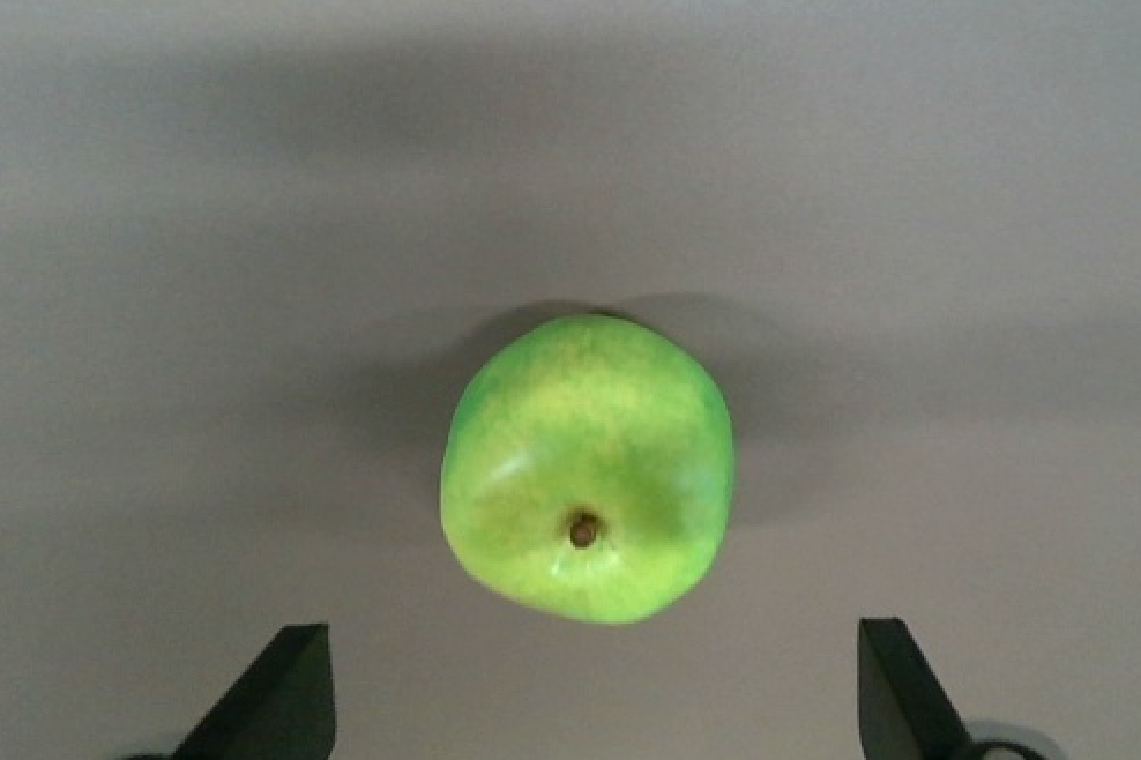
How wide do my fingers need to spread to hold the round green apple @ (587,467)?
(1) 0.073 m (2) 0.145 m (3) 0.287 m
1
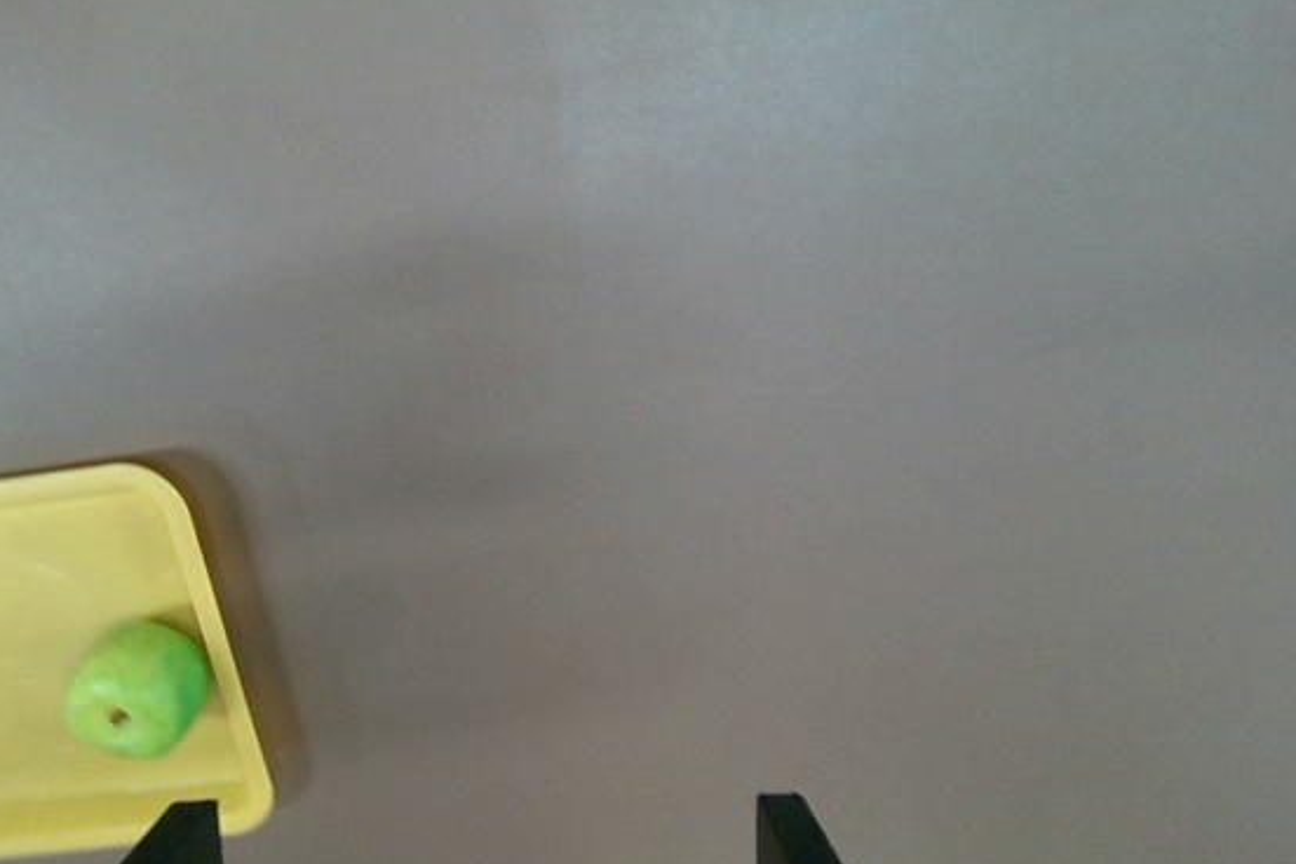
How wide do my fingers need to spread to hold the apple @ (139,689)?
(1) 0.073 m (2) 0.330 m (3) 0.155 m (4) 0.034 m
1
